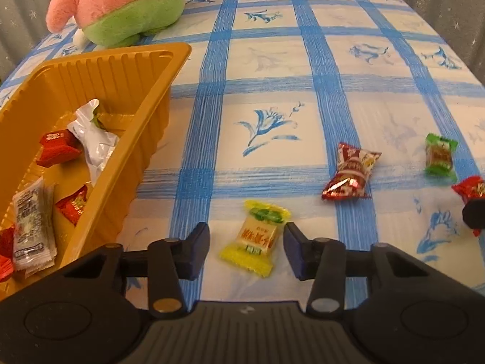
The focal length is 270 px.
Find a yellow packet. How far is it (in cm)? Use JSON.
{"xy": [250, 250], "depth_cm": 15.6}
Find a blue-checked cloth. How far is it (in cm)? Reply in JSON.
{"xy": [299, 64], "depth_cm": 27.0}
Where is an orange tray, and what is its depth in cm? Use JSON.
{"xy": [130, 80], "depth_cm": 22.8}
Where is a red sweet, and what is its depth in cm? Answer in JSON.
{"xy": [59, 144], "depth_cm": 20.4}
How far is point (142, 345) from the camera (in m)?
0.04
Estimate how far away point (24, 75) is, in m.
0.37
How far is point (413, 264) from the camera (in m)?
0.07
